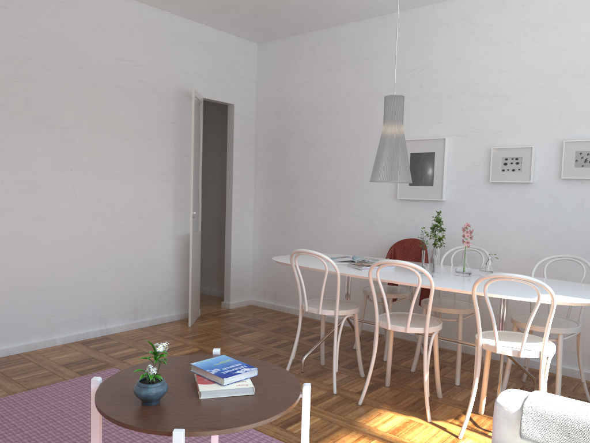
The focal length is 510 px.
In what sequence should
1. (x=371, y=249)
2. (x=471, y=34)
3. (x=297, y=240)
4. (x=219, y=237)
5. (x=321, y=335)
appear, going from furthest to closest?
1. (x=219, y=237)
2. (x=297, y=240)
3. (x=371, y=249)
4. (x=471, y=34)
5. (x=321, y=335)

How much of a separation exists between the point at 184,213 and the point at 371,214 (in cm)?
182

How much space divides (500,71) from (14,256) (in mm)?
3982

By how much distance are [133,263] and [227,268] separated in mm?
1215

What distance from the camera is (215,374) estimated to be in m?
1.55

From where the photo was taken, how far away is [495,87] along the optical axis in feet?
13.2

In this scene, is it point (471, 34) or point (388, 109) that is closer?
point (388, 109)

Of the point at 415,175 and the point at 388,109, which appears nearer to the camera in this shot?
the point at 388,109

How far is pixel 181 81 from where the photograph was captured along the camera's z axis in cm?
489

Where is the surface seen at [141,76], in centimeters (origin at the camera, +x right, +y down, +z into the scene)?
(-137, -137, 455)

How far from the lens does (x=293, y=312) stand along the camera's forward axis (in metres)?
5.42

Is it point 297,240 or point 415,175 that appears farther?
point 297,240

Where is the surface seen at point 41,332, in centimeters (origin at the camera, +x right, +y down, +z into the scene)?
(-200, 80, 403)

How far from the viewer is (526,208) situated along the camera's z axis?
3.90 m

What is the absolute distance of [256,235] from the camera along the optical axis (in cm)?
575

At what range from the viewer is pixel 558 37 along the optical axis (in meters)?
3.72

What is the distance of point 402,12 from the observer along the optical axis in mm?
4507

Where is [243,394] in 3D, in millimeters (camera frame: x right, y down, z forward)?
(-153, 488, 1518)

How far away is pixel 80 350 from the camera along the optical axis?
13.1 feet

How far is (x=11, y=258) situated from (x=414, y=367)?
10.2 ft

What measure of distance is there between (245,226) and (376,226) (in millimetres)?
1605

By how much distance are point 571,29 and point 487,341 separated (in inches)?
95.7

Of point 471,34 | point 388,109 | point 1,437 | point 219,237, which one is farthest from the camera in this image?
point 219,237
